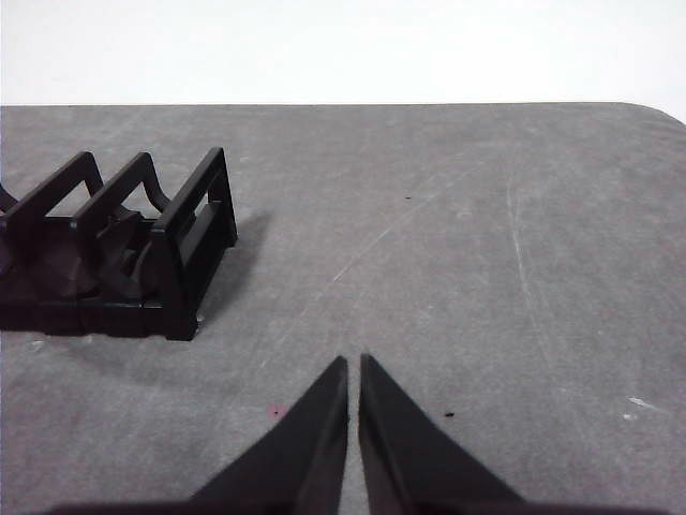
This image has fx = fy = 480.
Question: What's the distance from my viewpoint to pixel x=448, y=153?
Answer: about 53.6 cm

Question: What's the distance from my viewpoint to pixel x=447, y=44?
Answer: about 63.5 cm

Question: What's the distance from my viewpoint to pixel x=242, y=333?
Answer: about 30.0 cm

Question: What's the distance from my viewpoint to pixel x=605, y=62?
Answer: about 64.8 cm

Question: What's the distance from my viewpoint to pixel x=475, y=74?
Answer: about 65.6 cm

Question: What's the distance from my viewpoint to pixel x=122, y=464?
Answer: about 22.7 cm

